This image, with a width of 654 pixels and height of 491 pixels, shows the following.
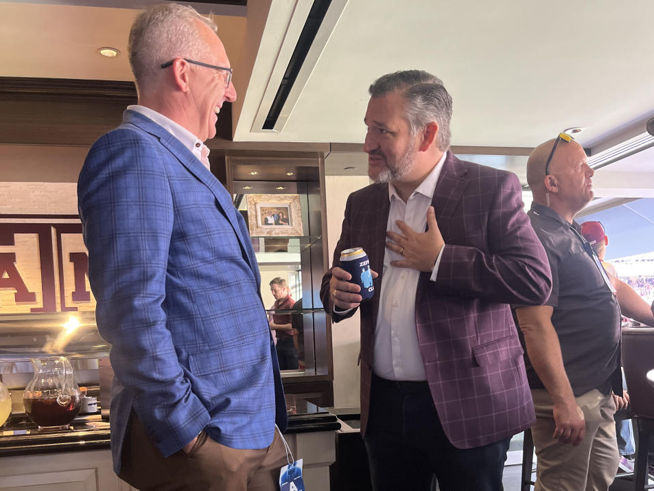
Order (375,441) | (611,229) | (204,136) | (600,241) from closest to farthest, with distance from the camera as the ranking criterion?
(204,136) < (375,441) < (600,241) < (611,229)

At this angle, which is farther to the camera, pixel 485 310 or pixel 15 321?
pixel 15 321

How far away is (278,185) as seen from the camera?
361cm

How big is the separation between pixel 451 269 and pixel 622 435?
3047mm

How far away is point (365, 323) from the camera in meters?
1.40

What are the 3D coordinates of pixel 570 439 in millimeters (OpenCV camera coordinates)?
(743, 592, 1632)

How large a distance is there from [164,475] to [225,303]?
30 centimetres

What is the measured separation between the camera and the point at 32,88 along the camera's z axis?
3.06 metres

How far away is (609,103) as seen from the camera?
316 centimetres

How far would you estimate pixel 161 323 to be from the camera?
2.75 feet

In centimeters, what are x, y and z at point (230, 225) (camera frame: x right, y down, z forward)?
(-18, -4, 98)

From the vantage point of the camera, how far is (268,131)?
325 centimetres

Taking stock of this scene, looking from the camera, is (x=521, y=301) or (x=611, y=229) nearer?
(x=521, y=301)

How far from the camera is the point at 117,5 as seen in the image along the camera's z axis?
7.73ft

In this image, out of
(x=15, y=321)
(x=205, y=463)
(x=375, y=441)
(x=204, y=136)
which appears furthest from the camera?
(x=15, y=321)

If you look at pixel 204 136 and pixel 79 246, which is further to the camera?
pixel 79 246

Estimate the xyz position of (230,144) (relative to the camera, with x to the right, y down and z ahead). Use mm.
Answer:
(-607, -633, 3359)

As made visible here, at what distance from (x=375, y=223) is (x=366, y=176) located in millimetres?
3437

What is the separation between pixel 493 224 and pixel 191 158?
0.70m

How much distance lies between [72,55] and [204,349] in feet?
8.15

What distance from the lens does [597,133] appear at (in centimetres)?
378

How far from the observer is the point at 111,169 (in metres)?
0.88

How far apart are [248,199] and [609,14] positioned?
7.23ft
